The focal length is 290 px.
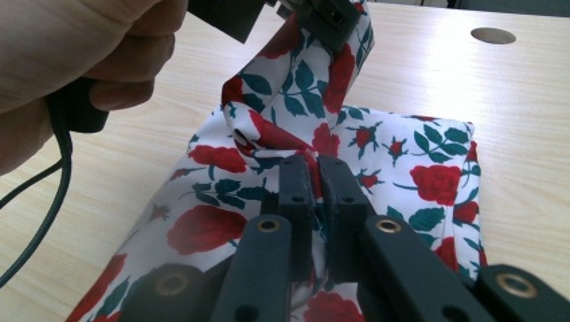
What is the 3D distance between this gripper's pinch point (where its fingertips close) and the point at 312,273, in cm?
4.0

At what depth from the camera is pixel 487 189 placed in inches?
7.90

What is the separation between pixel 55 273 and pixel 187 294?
0.172m

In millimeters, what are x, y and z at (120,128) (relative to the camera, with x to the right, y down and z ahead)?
(-150, -30, 266)

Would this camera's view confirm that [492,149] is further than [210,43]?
No

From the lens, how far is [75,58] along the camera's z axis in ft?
0.267

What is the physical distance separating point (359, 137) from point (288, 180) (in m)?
0.144

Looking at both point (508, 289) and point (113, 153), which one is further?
point (113, 153)

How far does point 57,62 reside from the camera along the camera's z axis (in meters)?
0.079

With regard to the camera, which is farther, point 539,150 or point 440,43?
point 440,43

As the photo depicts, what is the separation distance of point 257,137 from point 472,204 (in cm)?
13.3

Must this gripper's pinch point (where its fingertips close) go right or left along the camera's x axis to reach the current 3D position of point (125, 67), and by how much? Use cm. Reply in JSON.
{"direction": "left", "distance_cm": 7.1}

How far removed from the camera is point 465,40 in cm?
35.8

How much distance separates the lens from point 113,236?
0.186m

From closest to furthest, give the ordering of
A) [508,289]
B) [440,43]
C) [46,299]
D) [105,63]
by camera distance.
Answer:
[508,289]
[105,63]
[46,299]
[440,43]

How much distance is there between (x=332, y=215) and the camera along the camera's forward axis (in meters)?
0.078

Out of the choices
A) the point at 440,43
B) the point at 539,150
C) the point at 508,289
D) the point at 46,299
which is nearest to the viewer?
the point at 508,289

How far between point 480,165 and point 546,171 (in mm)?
45

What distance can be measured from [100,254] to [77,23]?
0.495ft

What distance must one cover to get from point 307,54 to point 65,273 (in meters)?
0.187

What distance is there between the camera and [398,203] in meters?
0.185

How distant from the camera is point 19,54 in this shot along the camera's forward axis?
74 millimetres

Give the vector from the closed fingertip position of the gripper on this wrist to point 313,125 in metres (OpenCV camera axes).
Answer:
(0.006, -0.024, 0.035)

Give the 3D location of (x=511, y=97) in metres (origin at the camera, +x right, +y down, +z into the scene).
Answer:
(0.215, -0.060, 0.274)

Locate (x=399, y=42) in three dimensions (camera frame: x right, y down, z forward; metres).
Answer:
(0.144, -0.148, 0.362)

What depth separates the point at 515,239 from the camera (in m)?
0.175

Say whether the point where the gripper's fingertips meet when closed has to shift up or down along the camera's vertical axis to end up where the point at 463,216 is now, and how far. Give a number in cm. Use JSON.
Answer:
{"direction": "down", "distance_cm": 2.5}
